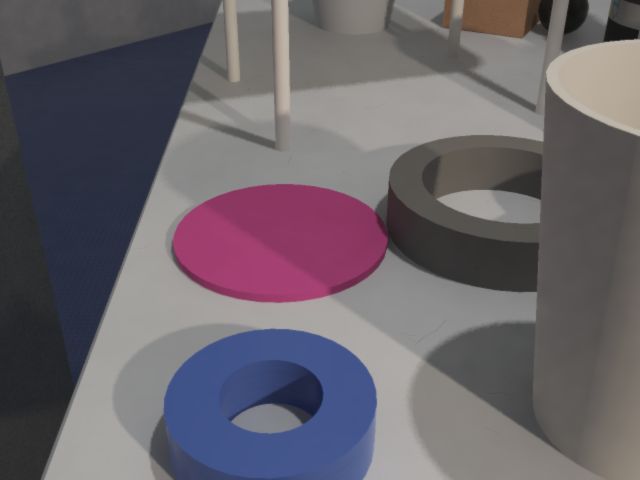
<question>Does the camera see pixel 303,373 from a shorter distance than the coaster at 280,243? True or false?</question>
<answer>True.</answer>
<question>Does the camera see pixel 637,295 from a shorter distance than pixel 342,225? True or false?</question>
<answer>True.</answer>
<question>Does the camera see pixel 337,414 from a shorter distance than pixel 248,9? True or false?</question>
<answer>True.</answer>
<question>does pixel 599,235 sit further than 3.7 inches away from the lens
True or false?</question>
<answer>True.</answer>
<question>What depth would a depth sensor at the camera report for pixel 594,131 in inches? Number only.</question>
<answer>6.8</answer>
<question>Taking depth into account, what's the distance between pixel 637,295 and the coaster at 280,243 in inches? Number only.</question>
<answer>6.9</answer>
<question>Measure how far pixel 303,373 and pixel 248,9 are from each other. Answer in inches. Number only.</question>
<answer>20.6</answer>
